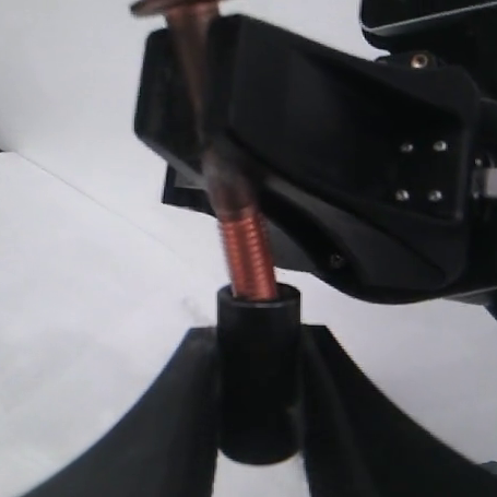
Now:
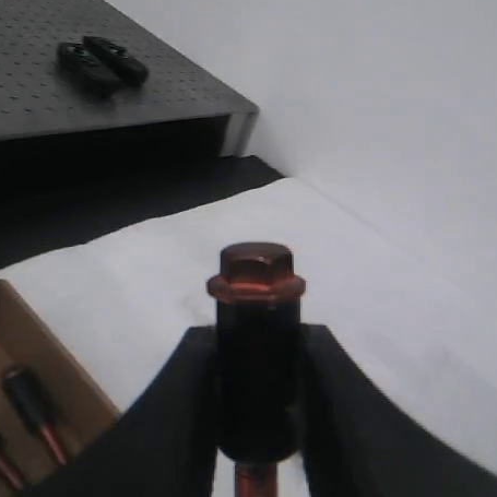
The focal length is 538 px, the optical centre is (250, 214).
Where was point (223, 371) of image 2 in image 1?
on the gripper
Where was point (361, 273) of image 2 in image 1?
[31, 290]
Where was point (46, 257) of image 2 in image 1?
out of view
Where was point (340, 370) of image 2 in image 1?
on the gripper
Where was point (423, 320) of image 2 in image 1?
[89, 321]
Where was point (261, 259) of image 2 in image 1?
moved
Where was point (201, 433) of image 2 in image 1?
on the gripper
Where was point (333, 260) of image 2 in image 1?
[2, 282]
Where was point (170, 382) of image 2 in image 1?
on the gripper
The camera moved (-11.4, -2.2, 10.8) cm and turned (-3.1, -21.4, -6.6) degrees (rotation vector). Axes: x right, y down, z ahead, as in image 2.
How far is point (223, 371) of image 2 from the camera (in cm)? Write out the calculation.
In image 1: it moves with the camera, so can't triangulate
Depth by eye ≈ 10.6 cm
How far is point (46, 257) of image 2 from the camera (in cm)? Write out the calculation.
In image 1: out of view, so can't triangulate
Depth by eye ≈ 36.4 cm
